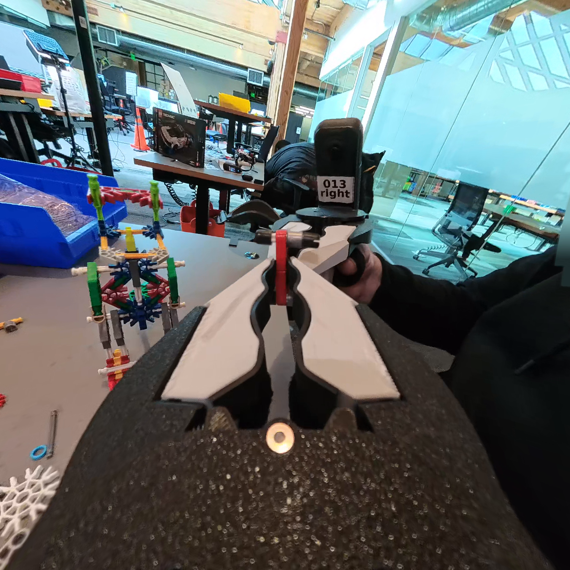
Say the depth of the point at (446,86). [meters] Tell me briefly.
It's 2.17 m away.
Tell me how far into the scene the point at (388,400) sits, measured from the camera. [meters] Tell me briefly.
Around 0.06 m.
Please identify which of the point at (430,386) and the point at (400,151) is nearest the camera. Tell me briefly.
Looks like the point at (430,386).
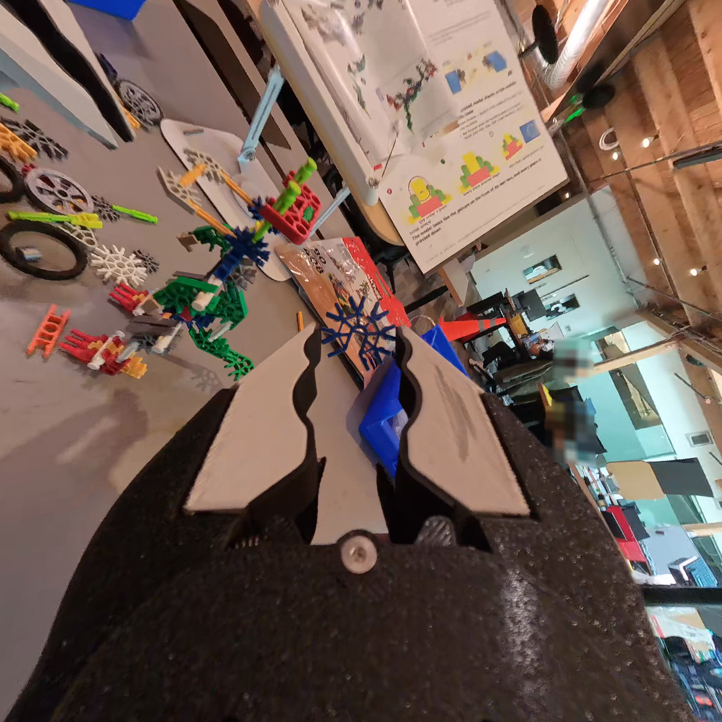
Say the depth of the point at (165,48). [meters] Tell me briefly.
It's 0.42 m away.
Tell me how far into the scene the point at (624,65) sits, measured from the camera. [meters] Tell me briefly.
Around 4.51 m.
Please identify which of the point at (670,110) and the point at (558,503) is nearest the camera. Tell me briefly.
Looks like the point at (558,503).
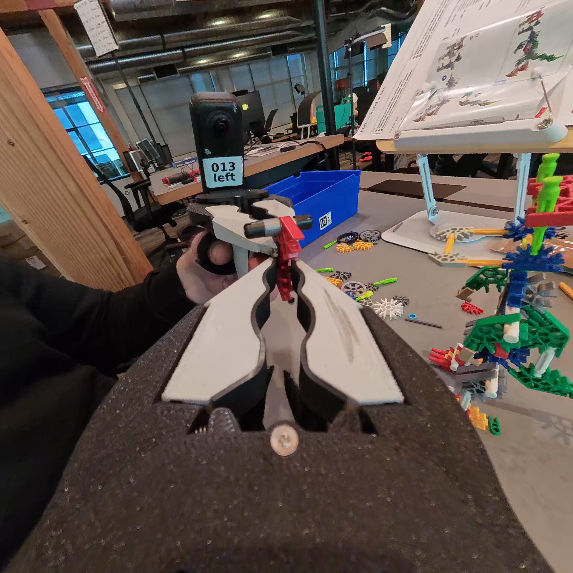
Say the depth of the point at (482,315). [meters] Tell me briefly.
It's 0.29 m away.
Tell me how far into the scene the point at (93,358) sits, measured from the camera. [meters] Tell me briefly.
Around 0.36 m.
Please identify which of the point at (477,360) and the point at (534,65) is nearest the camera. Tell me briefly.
Looks like the point at (477,360).
